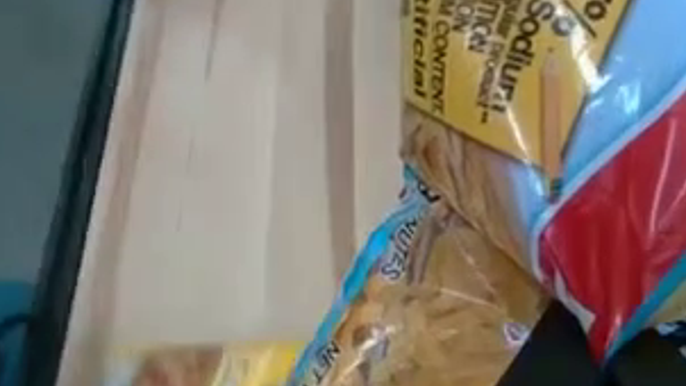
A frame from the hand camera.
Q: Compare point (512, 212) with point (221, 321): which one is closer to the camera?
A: Point (512, 212) sits closer.
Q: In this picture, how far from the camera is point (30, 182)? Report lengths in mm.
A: It's roughly 1512 mm from the lens.
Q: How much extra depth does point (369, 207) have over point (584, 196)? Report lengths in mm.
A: Depth difference is 266 mm.
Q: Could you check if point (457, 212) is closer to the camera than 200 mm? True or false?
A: true
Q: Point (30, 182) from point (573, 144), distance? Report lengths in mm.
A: I'd say 1537 mm.
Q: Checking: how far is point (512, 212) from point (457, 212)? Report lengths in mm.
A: Looks like 20 mm.
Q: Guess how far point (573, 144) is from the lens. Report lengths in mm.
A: I'd estimate 93 mm.
